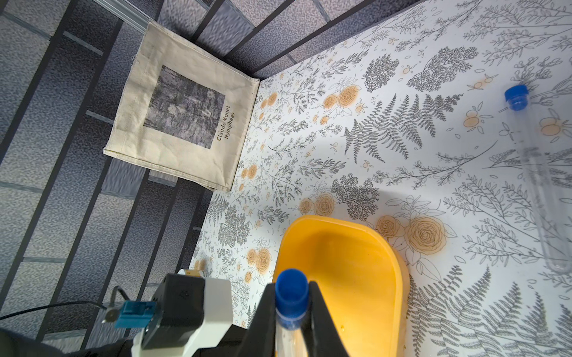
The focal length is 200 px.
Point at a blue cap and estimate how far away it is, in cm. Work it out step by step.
Location: (290, 281)
Endpoints: (275, 293), (308, 293)
Size in the image = 308 - 275 = 33 px
Actual size ≈ 1.3 cm
Distance = focal length * actual size / size in the image = 200 * 1.3 / 33 = 7.9 cm
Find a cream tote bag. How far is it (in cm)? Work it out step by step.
Location: (187, 98)
Endpoints: (165, 173), (205, 51)
Size in the image = sqrt((205 - 165)^2 + (173 - 51)^2) = 128 px
Actual size ≈ 35.1 cm
Distance = focal length * actual size / size in the image = 200 * 35.1 / 128 = 54.8 cm
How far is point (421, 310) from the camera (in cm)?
21.1
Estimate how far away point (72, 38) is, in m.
0.492
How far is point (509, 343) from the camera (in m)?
0.166
